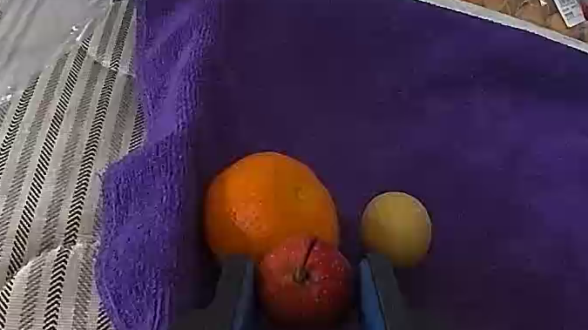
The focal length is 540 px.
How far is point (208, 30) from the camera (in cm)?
18.9
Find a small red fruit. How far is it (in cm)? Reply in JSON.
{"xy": [302, 277], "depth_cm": 11.2}
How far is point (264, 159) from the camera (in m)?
0.15
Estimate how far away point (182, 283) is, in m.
0.12
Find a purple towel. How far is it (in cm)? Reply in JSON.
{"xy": [568, 175], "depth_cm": 23.7}
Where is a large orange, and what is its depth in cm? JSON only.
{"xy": [268, 198], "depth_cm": 14.2}
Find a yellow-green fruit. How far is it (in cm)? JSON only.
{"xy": [394, 218], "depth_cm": 16.6}
